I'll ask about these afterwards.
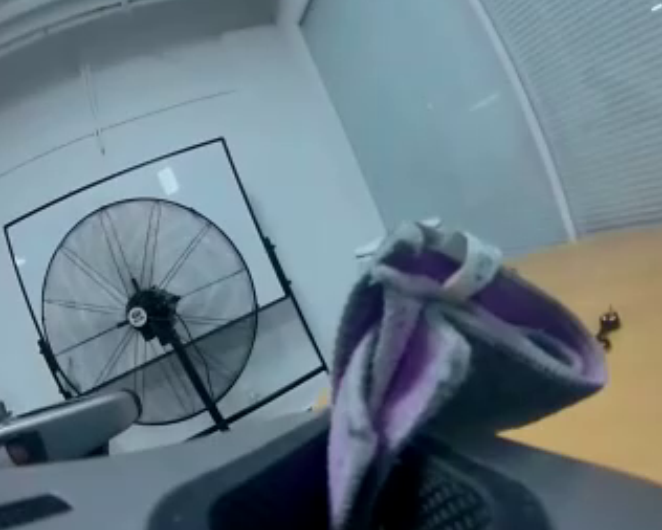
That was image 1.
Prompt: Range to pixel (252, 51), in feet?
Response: 7 feet

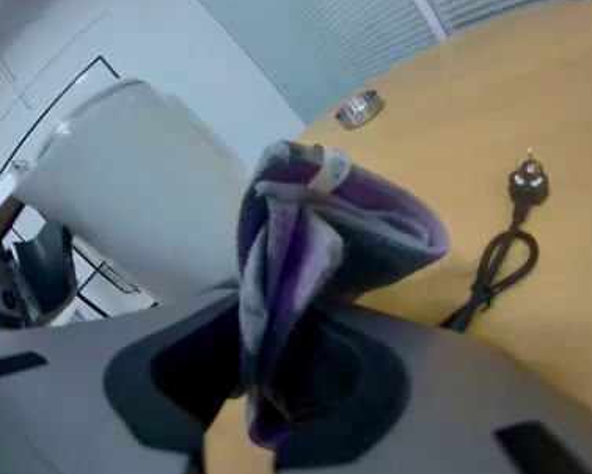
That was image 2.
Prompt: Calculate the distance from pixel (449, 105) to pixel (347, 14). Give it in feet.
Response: 2 feet

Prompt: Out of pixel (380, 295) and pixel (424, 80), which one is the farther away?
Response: pixel (424, 80)

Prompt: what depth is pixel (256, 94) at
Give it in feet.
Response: 5 feet

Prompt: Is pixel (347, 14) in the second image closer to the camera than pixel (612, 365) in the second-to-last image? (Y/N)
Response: N

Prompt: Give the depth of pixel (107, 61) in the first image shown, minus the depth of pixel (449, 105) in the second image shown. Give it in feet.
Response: 5 feet

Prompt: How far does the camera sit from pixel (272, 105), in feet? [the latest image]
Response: 5 feet

